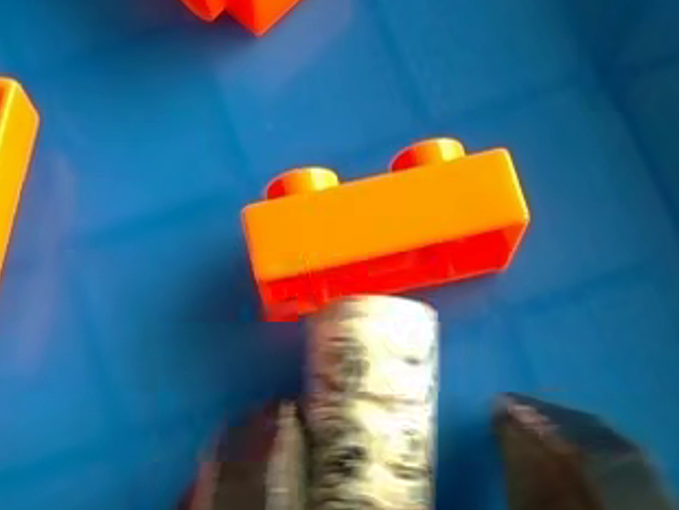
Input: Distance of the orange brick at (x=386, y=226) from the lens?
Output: Approximately 97 millimeters.
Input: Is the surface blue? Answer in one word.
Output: Yes
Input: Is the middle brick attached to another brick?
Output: No, it is lying on its own, not joined to any other brick.
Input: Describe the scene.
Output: An orange toy brick with two studs lies on a blue surface marked with faint lines. A silvery, cylindrical object reaches up towards it from the bottom edge, with blurry dark shapes on either side. Parts of other orange and red-orange pieces show at the left and top edges.
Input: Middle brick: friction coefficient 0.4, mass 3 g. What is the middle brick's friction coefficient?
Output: The middle brick's friction coefficient is 0.4.
